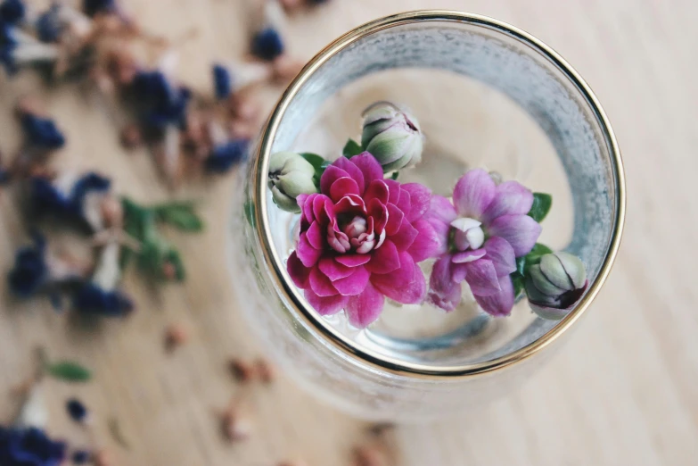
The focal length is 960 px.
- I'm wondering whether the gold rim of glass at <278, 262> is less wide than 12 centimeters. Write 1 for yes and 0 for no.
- 1
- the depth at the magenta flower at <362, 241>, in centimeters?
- Estimated at 13.2 centimeters.
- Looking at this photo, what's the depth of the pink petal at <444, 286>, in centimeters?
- That's 14.2 centimeters.
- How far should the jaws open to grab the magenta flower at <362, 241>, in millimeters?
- About 23 millimeters, judging by the image.
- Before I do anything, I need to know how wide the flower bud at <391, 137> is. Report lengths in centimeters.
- It measures about 0.8 centimeters.
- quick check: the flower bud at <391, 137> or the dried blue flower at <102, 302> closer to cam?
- That would be the flower bud.
